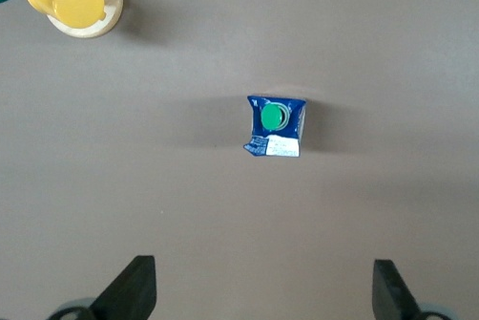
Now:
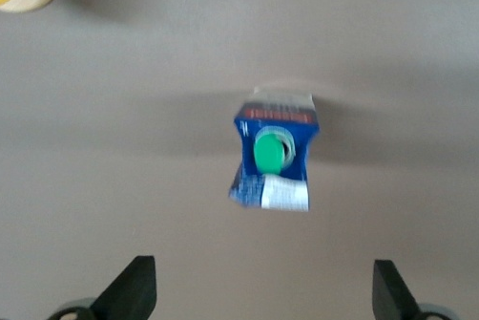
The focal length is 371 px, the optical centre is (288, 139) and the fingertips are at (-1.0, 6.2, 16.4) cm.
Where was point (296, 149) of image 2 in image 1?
[290, 115]
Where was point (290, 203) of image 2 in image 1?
[286, 154]
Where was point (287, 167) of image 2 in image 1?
[284, 127]
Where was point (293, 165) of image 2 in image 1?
[288, 126]
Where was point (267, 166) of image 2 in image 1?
[270, 126]
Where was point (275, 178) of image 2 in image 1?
[275, 136]
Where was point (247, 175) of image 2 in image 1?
[256, 135]
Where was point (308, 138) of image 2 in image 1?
[299, 108]
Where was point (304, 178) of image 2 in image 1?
[296, 137]
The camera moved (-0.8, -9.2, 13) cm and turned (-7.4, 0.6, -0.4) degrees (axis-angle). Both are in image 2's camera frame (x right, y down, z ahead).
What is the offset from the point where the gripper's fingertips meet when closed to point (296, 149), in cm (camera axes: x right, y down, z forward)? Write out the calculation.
Same point in image 1: (290, 115)
Lens distortion: small
Without the rotation = (290, 115) rotated by (7.4, -0.6, 0.4) degrees = (286, 66)
Disparity in y = 66 − 149 = -83 px
Pixels from centre = 66 − 139 = -73 px
Depth = (focal length × move down − pixels from centre × move ahead) / disparity = (371 × (-9.2) − (-73) × 13) / (-83) = (-3413.2 − (-949)) / (-83) = -2464.2 / (-83) = 29.7 cm
Right of the camera = (x − centre x) × depth / focal length = (296 − 288) × 29.7 / 371 = 0.6 cm
Down from the camera = (y − centre y) × depth / focal length = (149 − 139) × 29.7 / 371 = 0.8 cm
From the fingertips = (right, down, depth) − fingertips = (0.6, 0.8, 29.7) − (-1.0, 6.2, 16.4) = (1.6, -5.4, 13.3) cm
If I closed now, would that point be between the fingertips? no
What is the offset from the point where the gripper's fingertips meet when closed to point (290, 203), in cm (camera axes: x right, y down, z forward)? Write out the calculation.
Same point in image 1: (286, 154)
Lens distortion: small
Without the rotation = (286, 154) rotated by (7.4, -0.6, 0.4) degrees = (282, 106)
Disparity in y = 106 − 203 = -97 px
Pixels from centre = 106 − 139 = -33 px
Depth = (focal length × move down − pixels from centre × move ahead) / disparity = (371 × (-9.2) − (-33) × 13) / (-97) = (-3413.2 − (-429)) / (-97) = -2984.2 / (-97) = 30.8 cm
Right of the camera = (x − centre x) × depth / focal length = (290 − 288) × 30.8 / 371 = 0.2 cm
Down from the camera = (y − centre y) × depth / focal length = (203 − 139) × 30.8 / 371 = 5.3 cm
From the fingertips = (right, down, depth) − fingertips = (0.2, 5.3, 30.8) − (-1.0, 6.2, 16.4) = (1.2, -0.9, 14.4) cm
If I closed now, would that point be between the fingertips? no
